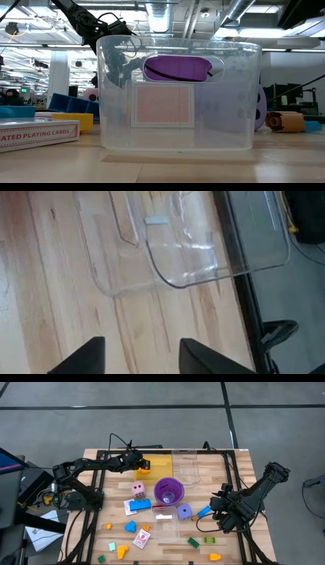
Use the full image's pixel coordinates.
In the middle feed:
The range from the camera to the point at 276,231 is 44.9 cm.
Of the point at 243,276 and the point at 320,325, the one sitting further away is the point at 320,325.
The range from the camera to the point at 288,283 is 257.5 cm.
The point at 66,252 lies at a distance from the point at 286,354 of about 227.2 cm.
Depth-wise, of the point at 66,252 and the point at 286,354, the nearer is the point at 66,252.
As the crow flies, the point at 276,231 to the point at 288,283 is 227.5 cm.
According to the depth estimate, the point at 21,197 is 30.8 cm from the camera.
